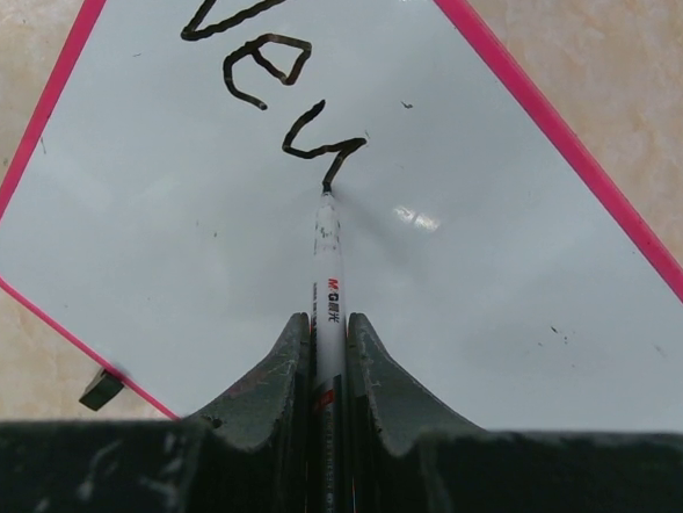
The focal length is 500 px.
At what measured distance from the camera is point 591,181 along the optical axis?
0.15 meters

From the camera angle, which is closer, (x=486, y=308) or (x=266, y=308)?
(x=486, y=308)

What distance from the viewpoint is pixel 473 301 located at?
0.629 feet

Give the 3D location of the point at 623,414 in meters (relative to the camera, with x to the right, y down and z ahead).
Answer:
(0.116, 0.065, 0.203)

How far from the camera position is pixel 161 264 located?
233 mm

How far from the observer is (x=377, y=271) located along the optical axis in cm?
19.7

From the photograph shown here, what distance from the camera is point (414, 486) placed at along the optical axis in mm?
31

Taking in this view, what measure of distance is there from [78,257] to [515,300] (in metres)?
0.20

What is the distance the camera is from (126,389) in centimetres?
33.2

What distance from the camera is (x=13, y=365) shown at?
31.5cm

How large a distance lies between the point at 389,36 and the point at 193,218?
111 mm

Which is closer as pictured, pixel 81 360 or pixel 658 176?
pixel 81 360

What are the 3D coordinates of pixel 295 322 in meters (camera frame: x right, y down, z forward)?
(-0.011, 0.016, 0.122)

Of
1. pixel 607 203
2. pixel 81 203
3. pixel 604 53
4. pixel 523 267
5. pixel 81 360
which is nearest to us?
pixel 607 203

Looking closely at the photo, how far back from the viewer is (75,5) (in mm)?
306

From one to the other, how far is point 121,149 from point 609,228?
18.1 centimetres

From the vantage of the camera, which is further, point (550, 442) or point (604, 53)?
point (604, 53)

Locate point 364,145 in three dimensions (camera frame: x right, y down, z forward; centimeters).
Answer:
(0.8, -3.7, 16.7)

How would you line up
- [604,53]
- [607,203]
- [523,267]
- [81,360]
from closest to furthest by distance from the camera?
1. [607,203]
2. [523,267]
3. [81,360]
4. [604,53]

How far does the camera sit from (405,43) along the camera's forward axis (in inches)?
5.67

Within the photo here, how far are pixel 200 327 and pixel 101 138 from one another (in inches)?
4.00

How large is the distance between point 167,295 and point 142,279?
0.01 metres

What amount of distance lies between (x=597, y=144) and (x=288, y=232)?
1.080ft
